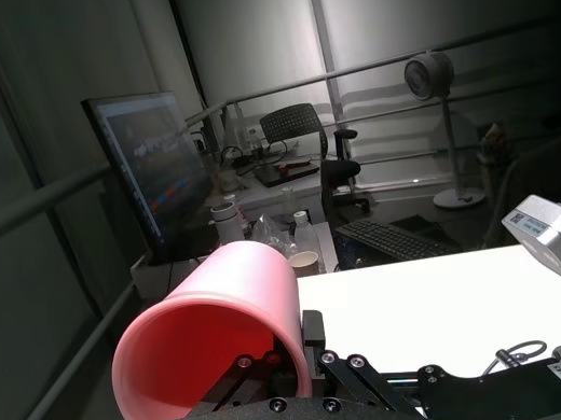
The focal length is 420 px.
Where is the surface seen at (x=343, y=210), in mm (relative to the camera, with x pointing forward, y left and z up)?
(3134, -465, -4)

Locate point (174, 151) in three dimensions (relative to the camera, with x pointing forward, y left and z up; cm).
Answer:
(125.1, 31.6, 17.5)

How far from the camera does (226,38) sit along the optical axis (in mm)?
3080

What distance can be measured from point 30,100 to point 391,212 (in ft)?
7.598

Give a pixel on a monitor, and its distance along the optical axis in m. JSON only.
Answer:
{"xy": [144, 167], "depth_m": 0.983}

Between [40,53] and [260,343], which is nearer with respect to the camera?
[260,343]

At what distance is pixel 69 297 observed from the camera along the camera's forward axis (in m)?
1.195

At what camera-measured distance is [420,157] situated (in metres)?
3.083

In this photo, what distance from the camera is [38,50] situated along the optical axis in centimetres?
132.2

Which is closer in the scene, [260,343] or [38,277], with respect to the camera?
[260,343]

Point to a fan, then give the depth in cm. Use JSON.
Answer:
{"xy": [433, 80], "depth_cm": 242.7}

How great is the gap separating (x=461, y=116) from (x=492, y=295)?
2.624m

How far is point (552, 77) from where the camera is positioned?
2641 mm

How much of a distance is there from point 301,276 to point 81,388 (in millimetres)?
743

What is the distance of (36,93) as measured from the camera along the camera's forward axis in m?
1.263

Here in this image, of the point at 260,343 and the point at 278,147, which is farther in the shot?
the point at 278,147

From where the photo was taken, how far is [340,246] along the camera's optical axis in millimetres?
1361

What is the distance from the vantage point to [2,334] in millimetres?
935

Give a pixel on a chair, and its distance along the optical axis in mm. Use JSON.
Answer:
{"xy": [293, 121], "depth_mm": 2941}

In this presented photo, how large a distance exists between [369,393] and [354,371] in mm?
10

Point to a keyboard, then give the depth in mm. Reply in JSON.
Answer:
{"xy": [398, 238], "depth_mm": 1210}
